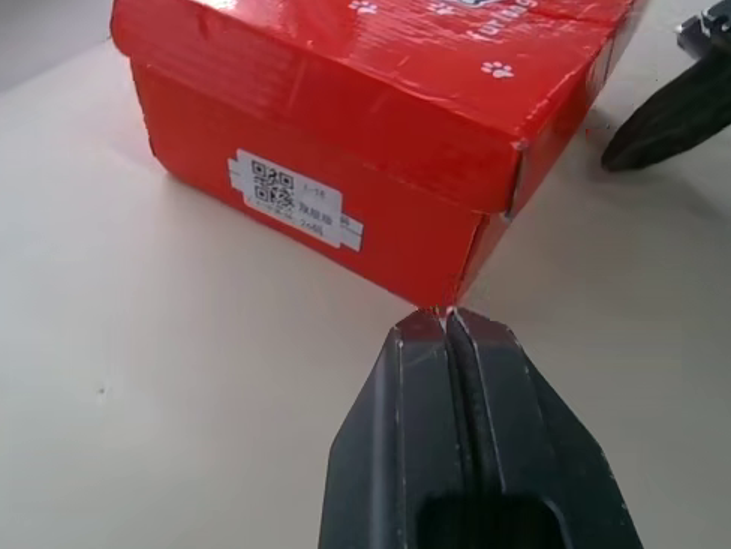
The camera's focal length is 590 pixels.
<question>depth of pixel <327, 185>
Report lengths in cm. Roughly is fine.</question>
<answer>about 21 centimeters</answer>
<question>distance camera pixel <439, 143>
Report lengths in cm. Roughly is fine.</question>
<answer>about 18 centimeters</answer>
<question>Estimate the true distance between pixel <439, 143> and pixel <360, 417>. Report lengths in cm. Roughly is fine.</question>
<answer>about 12 centimeters</answer>
